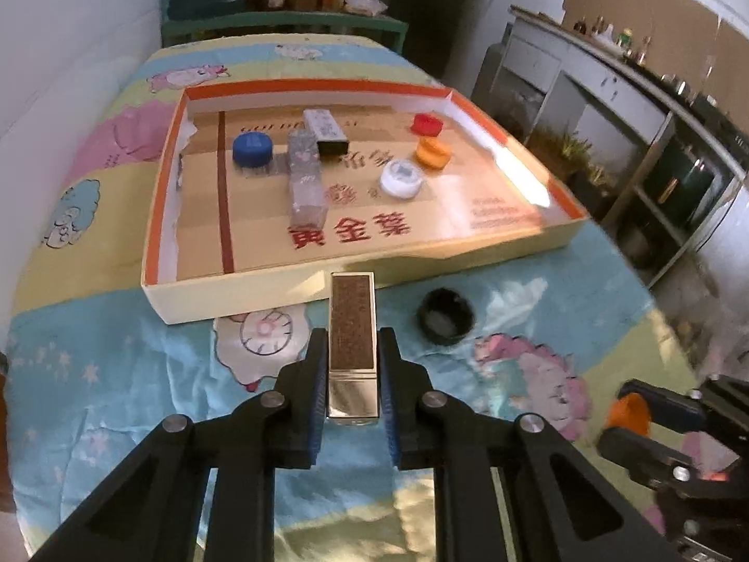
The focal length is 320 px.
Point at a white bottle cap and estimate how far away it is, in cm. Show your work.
Pixel: (403, 178)
Edge pixels: (382, 172), (421, 186)
Size in pixels = √((421 − 382)² + (186 − 172)²) = 41 px
True size ≈ 2.8 cm
Distance from the camera = focal length × true size ÷ size in pixels = 320 × 2.8 ÷ 41 = 21.9 cm
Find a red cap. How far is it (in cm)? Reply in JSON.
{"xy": [426, 124], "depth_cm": 28.9}
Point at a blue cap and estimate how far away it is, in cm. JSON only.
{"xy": [252, 148], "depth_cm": 20.5}
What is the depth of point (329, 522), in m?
0.092
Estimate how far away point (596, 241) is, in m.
0.248
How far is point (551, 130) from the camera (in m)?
1.172
